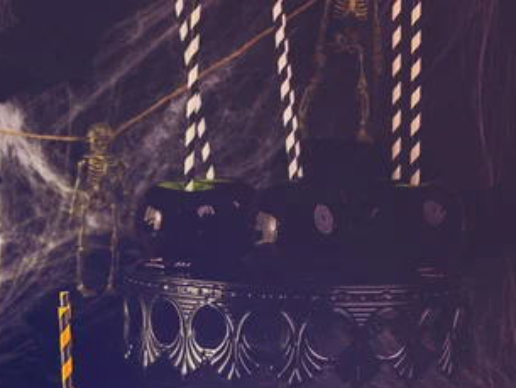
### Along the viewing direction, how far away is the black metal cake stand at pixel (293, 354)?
1313 mm

